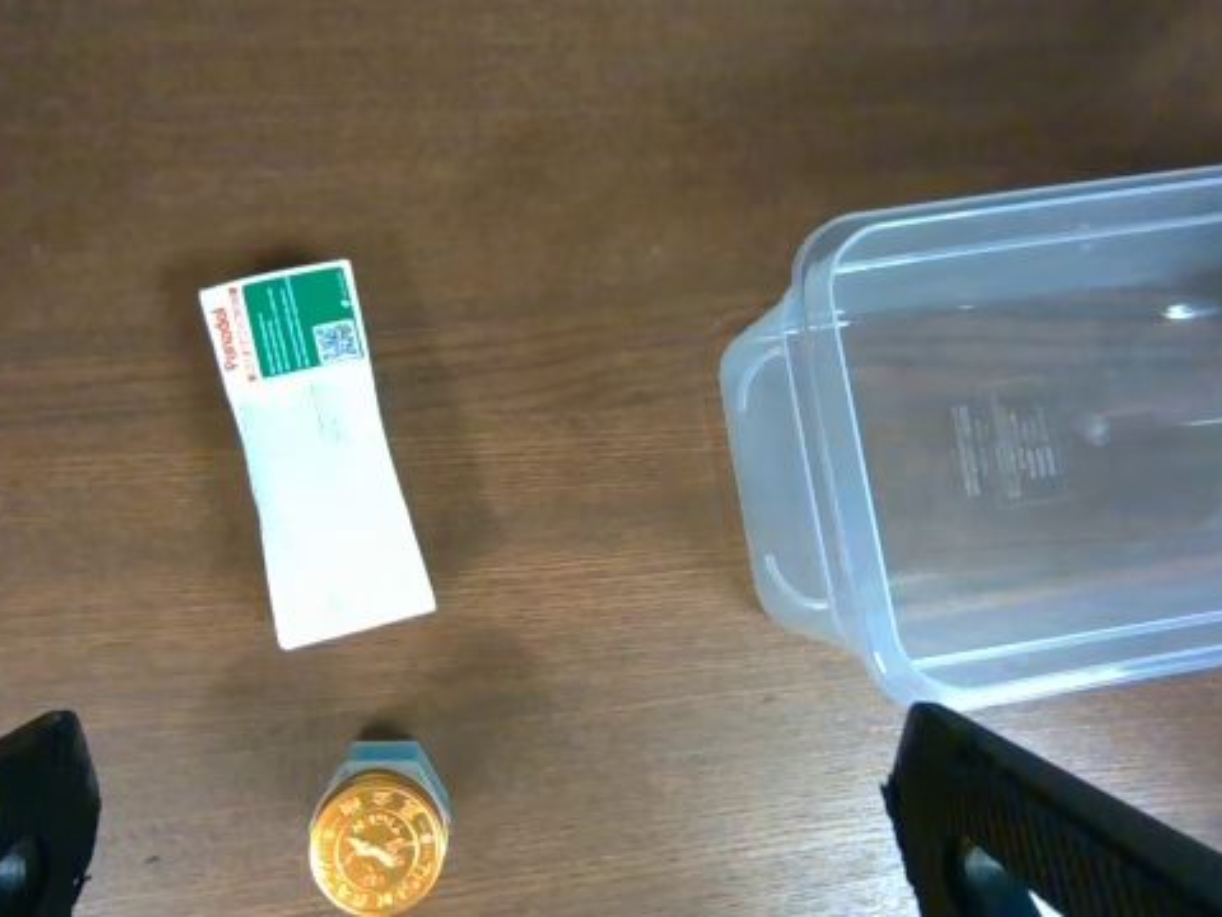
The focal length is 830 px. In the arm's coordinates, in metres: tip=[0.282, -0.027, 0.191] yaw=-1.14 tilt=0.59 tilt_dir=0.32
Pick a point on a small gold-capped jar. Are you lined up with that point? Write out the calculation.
Small gold-capped jar: at (378, 852)
Going straight down, the gripper lands at: (454, 625)
Error right in the picture ≈ -0.022 m
Error up in the picture ≈ -0.059 m
Picture right, in the arm's axes = (cos(yaw), sin(yaw)) = (cos(-1.14), sin(-1.14)) = (0.418, -0.909)
Picture up, in the arm's axes = (-sin(yaw), cos(yaw)) = (0.909, 0.418)
Move = error right * picture right + error up * picture up = -0.022 * (0.418, -0.909) + (-0.059) * (0.909, 0.418) = (-0.063, -0.005) m
Goal = tip + move = (0.282, -0.027) + (-0.063, -0.005) = (0.219, -0.032) m
Distance to move = sqrt((-0.063)^2 + (-0.005)^2) = 0.063 m
Lined up (within 0.02 m)? 0.063 >= 0.02, so no
